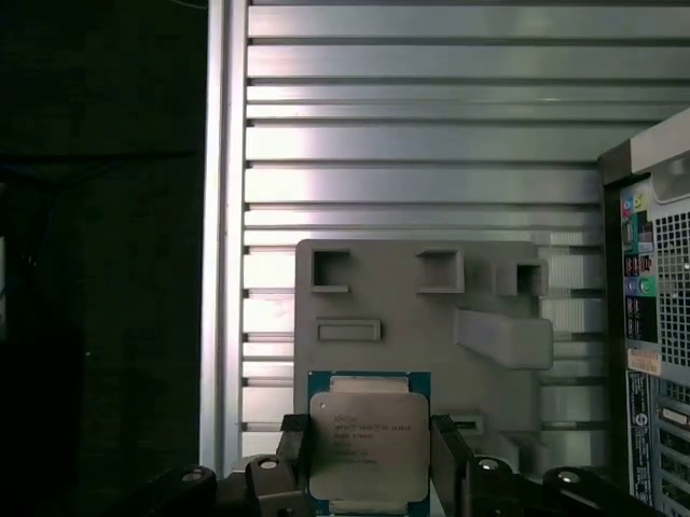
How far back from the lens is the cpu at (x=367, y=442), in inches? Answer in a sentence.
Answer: The z-distance from the camera to the cpu at (x=367, y=442) is 5.9 inches.
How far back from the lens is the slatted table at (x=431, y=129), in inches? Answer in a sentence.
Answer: The z-distance from the camera to the slatted table at (x=431, y=129) is 15.7 inches.
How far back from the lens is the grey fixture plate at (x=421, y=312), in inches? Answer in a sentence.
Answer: The z-distance from the camera to the grey fixture plate at (x=421, y=312) is 15.0 inches.
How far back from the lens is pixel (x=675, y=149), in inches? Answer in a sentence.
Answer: The z-distance from the camera to pixel (x=675, y=149) is 11.6 inches.
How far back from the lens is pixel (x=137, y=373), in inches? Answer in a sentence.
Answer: The z-distance from the camera to pixel (x=137, y=373) is 47.1 inches.
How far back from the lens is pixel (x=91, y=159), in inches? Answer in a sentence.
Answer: The z-distance from the camera to pixel (x=91, y=159) is 47.7 inches.
